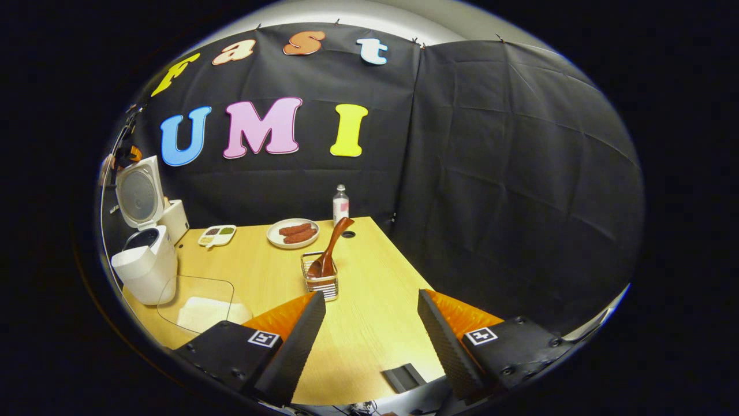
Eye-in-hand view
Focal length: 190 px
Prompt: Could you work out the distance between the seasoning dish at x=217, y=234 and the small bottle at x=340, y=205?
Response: 553 millimetres.

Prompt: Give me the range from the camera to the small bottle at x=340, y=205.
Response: 709 millimetres.

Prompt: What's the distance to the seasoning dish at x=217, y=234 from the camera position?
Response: 569 millimetres.

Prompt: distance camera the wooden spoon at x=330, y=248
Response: 412 millimetres.

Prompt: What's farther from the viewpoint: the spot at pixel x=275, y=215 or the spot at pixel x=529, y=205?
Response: The spot at pixel x=275, y=215.

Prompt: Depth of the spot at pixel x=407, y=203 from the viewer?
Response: 1085 millimetres.

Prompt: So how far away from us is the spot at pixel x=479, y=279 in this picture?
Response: 722 millimetres.

